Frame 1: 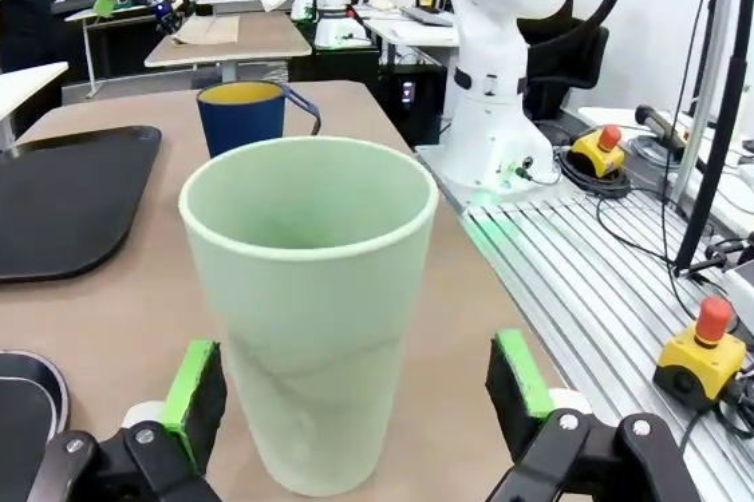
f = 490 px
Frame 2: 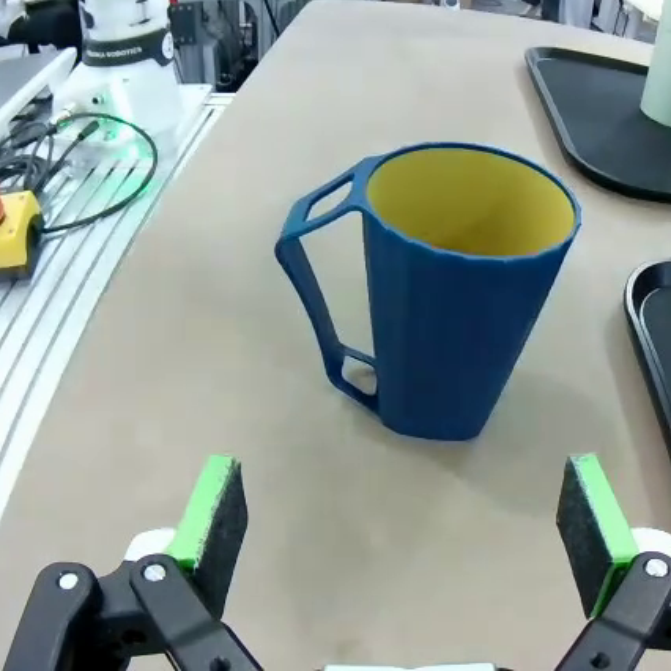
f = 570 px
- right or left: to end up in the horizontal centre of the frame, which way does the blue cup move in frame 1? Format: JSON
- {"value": "right"}
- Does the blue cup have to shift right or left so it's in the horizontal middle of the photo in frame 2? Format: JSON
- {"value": "left"}
